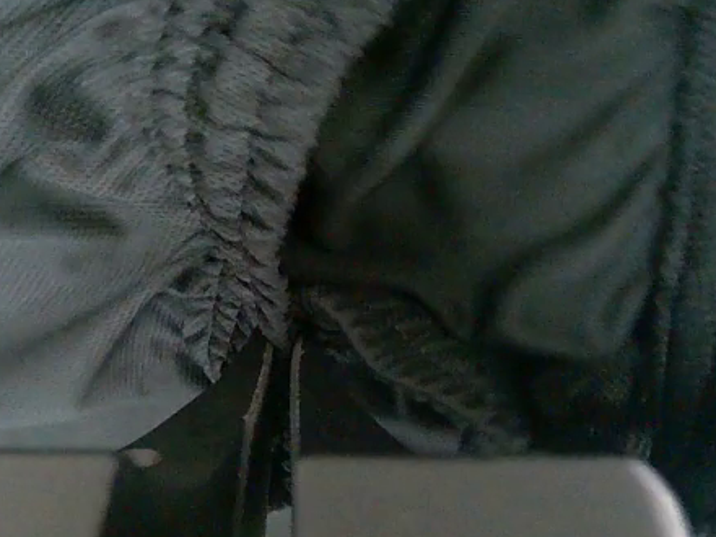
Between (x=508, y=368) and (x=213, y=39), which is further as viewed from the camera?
(x=508, y=368)

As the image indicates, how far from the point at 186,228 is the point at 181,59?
31mm

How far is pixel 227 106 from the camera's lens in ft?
0.352

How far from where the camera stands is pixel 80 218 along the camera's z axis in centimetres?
12.3

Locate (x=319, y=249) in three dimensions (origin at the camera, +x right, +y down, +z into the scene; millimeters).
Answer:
(-8, -4, 128)

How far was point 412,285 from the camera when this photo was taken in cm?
12.9

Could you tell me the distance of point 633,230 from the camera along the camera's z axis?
4.74 inches

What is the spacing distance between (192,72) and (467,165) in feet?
0.167

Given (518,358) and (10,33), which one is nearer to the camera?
(10,33)

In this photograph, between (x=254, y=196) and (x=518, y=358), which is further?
(x=518, y=358)

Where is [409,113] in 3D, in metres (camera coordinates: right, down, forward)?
(0.009, -0.027, 0.111)

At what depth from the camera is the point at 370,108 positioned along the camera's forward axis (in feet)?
0.367

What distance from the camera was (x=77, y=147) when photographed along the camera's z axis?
0.387 feet

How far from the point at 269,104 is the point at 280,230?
2.3 centimetres

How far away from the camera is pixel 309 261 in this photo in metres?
0.128

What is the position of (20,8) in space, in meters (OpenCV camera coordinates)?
(-0.061, -0.047, 0.110)

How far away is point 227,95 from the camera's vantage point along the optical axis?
10.7 centimetres

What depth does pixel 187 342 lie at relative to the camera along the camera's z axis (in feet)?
0.438

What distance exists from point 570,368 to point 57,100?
4.46 inches

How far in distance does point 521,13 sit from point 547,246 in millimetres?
42
